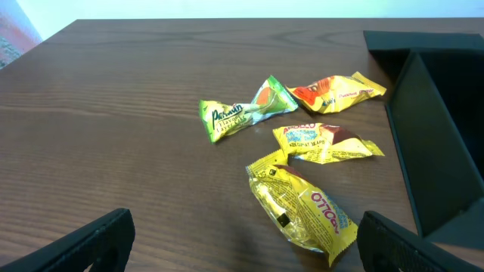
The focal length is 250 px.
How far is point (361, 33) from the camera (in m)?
0.481
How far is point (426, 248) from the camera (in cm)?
6.4
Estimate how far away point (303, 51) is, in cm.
44.6
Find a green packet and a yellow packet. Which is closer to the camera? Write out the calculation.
Green packet: pixel (225, 118), depth ≈ 29.3 cm
Yellow packet: pixel (314, 224), depth ≈ 19.9 cm
Depths: 19.9 < 29.3
Answer: yellow packet
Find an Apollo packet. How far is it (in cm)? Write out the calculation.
Position in the image: (320, 143)
Endpoints: (326, 124), (330, 162)
Size in the image = √((330 - 326)² + (162 - 124)²) = 38 px
Actual size ≈ 4.2 cm
Depth = focal length · actual size / size in the image = 250 · 4.2 / 38 = 27.6 cm
